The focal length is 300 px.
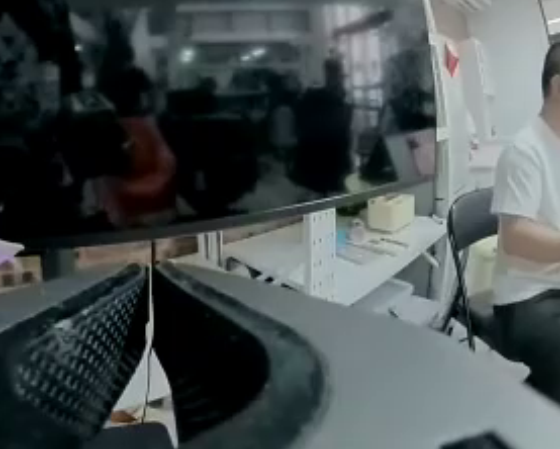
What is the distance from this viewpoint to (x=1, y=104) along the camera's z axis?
17.5 cm

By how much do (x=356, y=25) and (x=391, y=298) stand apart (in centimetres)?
110.6

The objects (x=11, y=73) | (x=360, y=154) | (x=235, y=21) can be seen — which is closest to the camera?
(x=11, y=73)

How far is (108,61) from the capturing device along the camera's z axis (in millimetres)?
216

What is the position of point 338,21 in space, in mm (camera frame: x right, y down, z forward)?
(91, -241, 343)

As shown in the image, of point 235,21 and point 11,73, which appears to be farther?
point 235,21

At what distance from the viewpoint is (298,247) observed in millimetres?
1432

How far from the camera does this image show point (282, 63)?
31.3 centimetres

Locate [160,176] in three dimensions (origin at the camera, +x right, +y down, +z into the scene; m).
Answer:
(-0.110, -0.041, 0.274)

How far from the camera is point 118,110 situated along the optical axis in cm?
23.5

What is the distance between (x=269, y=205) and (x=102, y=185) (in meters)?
0.177

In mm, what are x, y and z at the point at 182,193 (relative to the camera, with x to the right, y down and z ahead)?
(-92, -28, 290)

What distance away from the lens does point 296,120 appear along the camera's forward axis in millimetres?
339

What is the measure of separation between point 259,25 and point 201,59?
0.082 meters

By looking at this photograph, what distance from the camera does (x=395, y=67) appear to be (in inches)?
16.24

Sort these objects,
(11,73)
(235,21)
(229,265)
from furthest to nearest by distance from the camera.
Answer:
(229,265), (235,21), (11,73)

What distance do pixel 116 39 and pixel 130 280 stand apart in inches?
9.45

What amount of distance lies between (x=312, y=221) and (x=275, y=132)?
559mm

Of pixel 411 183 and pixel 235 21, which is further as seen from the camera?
pixel 411 183

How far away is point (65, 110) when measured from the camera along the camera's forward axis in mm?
209

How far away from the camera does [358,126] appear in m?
0.392

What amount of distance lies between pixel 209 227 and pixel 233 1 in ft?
0.796

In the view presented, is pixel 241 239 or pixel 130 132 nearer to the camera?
pixel 130 132
